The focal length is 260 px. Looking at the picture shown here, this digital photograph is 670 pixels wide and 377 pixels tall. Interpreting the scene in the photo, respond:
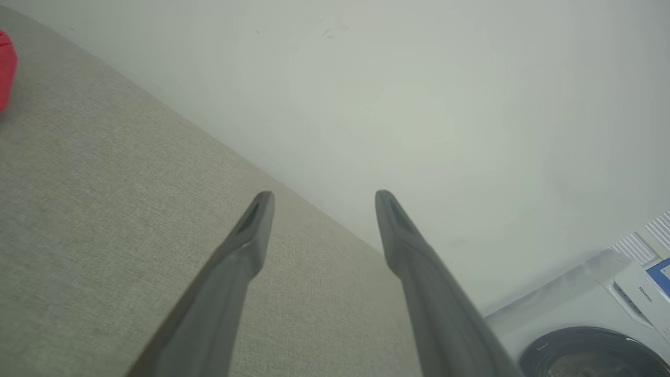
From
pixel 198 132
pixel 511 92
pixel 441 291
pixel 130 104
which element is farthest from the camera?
pixel 511 92

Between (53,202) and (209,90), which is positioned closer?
(53,202)

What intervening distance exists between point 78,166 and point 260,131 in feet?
1.28

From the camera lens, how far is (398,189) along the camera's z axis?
706 mm

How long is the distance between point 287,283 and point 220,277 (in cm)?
25.0

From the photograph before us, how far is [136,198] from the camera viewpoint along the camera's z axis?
237 millimetres

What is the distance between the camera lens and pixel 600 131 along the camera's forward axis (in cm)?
67.2

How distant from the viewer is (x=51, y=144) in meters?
0.21

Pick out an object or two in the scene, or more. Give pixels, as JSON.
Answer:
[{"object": "white washer", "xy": [591, 334]}]

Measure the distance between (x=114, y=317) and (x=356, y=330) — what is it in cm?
26.5

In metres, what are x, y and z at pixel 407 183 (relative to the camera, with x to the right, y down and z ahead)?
(0.205, 0.008, 0.701)

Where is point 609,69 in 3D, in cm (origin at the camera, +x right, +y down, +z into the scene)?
(68.5, -27.3, 58.6)

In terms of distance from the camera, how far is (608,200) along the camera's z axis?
80.7 cm

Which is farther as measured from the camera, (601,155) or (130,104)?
(601,155)

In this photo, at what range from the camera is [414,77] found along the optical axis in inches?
22.20

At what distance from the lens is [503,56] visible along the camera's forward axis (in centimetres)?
55.6

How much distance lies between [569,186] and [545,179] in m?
0.10

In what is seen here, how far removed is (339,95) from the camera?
568 millimetres
